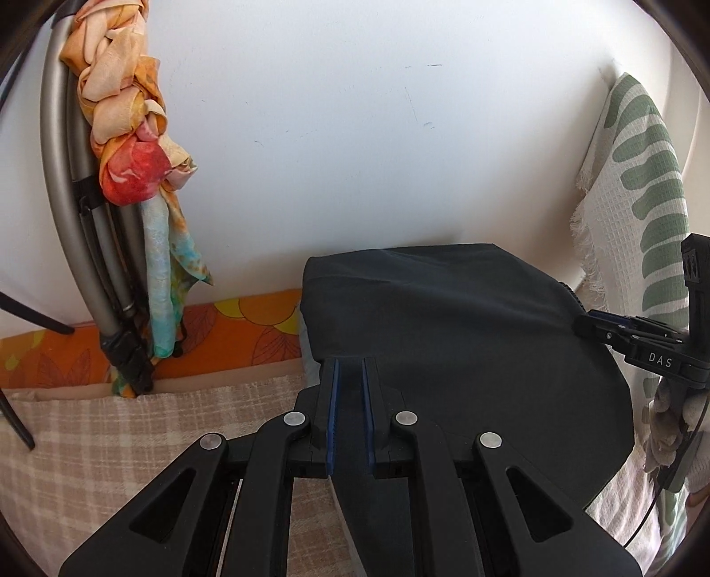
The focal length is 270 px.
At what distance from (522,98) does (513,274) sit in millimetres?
189

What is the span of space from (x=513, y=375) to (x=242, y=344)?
217 millimetres

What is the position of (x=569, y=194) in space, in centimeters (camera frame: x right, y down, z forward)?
(36.0, -16.5, 32.1)

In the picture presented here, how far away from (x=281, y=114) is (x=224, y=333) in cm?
18.7

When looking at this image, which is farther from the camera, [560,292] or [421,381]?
[560,292]

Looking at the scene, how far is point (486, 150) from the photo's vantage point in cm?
22.4

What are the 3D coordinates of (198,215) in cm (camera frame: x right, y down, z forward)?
(-11.7, -6.0, 17.9)

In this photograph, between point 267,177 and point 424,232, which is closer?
point 267,177

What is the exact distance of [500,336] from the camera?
0.584 feet

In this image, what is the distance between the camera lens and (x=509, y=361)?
0.543ft

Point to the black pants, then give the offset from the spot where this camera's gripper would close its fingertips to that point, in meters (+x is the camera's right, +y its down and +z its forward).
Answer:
[466, 320], offset (0.085, -0.016, 0.057)

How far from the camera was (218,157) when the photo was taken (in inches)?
6.15

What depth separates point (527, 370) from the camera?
160mm

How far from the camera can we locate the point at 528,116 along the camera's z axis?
202 millimetres

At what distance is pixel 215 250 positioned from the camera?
0.21m

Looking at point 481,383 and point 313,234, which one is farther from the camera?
point 313,234

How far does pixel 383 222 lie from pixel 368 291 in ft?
0.28

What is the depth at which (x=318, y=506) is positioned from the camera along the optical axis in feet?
0.46
